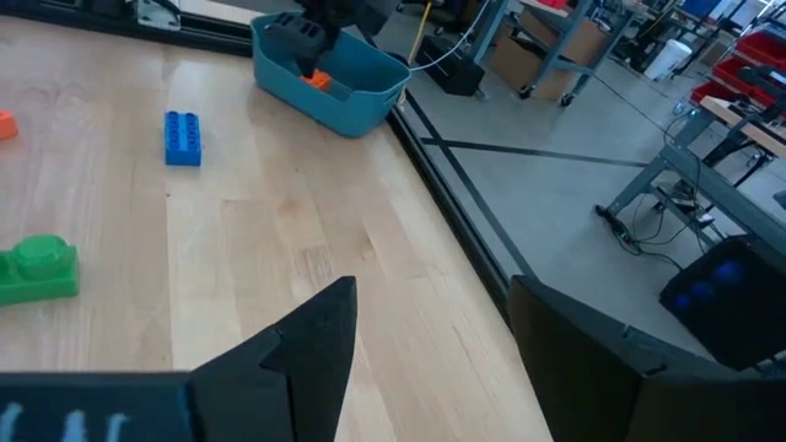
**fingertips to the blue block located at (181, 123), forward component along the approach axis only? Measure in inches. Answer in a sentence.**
To be level with the blue block located at (181, 123), the gripper must still advance 13 inches.

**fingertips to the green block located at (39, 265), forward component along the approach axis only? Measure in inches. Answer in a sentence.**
To be level with the green block located at (39, 265), the gripper must still advance 5 inches.

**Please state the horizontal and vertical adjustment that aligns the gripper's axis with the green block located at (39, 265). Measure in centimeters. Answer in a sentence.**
In the end effector's frame, pointing the fingers straight at the green block located at (39, 265) calls for a shift of 24 centimeters left and 6 centimeters down.

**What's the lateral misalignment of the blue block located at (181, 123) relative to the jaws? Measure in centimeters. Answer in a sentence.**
The TCP must translate sideways to align with the blue block located at (181, 123), by 23 centimeters left.

